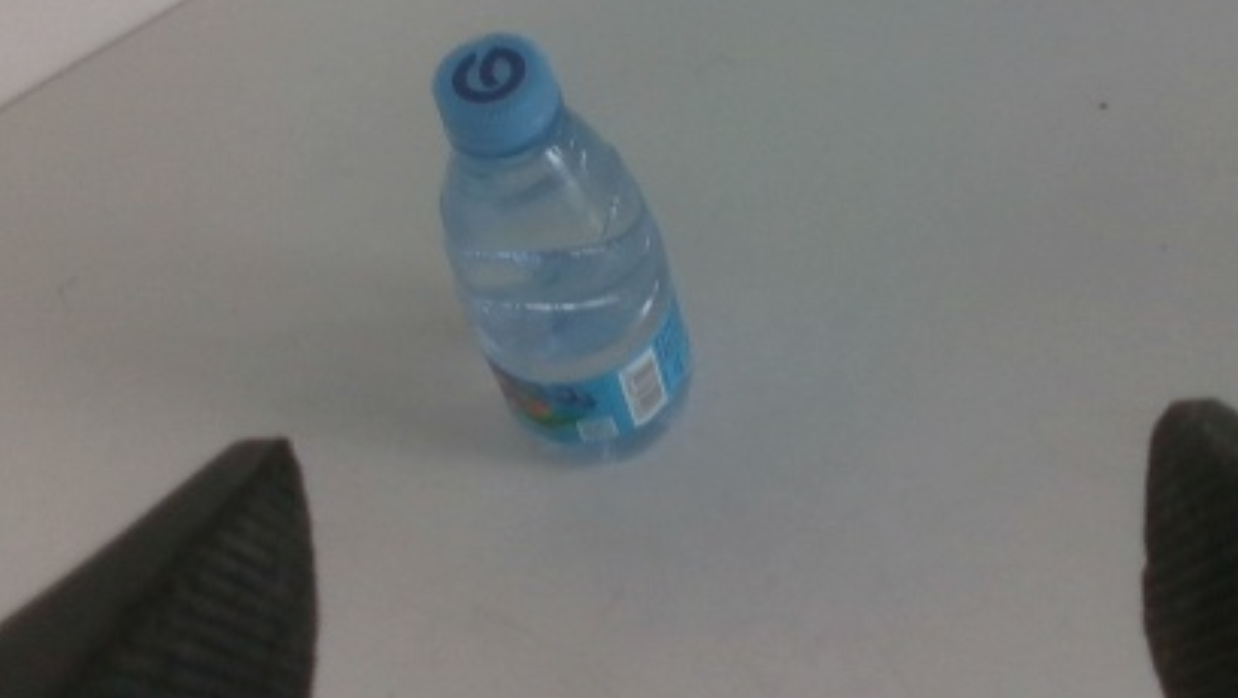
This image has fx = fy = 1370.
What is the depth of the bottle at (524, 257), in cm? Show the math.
Real size ≈ 5.8 cm
Endpoints: (457, 284), (646, 208)
Size in the image = √((646 − 457)² + (284 − 208)²) = 204 px
Depth = focal length × real size ÷ size in the image = 1370 × 5.8 ÷ 204 = 39.0 cm
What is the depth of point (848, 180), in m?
0.524
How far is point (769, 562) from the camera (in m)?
0.428
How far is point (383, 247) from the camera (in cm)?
53.7
